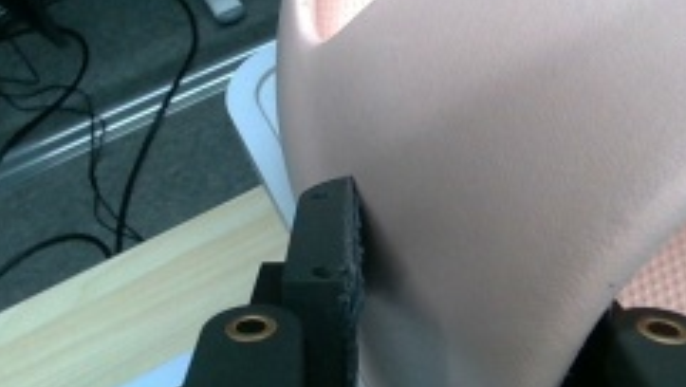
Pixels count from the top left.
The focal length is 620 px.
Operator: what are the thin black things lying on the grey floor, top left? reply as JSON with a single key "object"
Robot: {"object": "cables"}
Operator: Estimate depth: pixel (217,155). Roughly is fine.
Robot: Estimated at 128 cm.
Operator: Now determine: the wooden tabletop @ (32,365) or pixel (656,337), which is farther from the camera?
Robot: The more distant is the wooden tabletop @ (32,365).
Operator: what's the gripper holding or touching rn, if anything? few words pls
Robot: a smooth, pale pink object
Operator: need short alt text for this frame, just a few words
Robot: Black gripper jaws around a pale pink object
